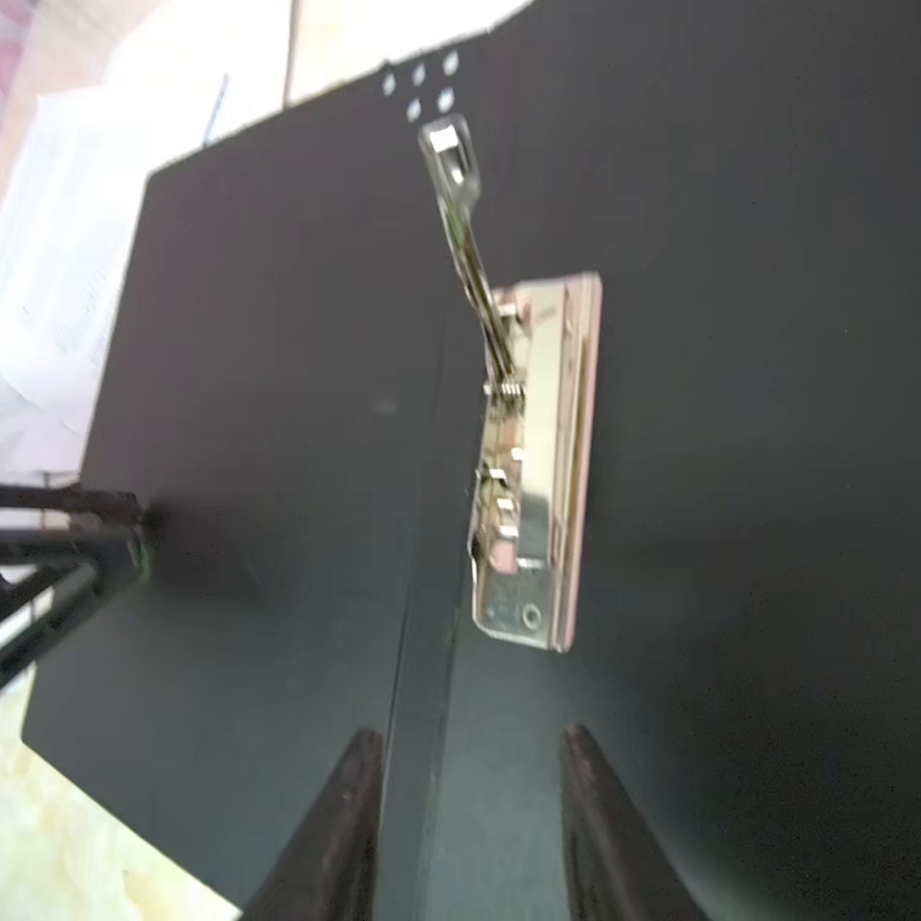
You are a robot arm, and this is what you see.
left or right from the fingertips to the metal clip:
right
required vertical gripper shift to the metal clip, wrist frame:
up 5 centimetres
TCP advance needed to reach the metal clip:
9 centimetres
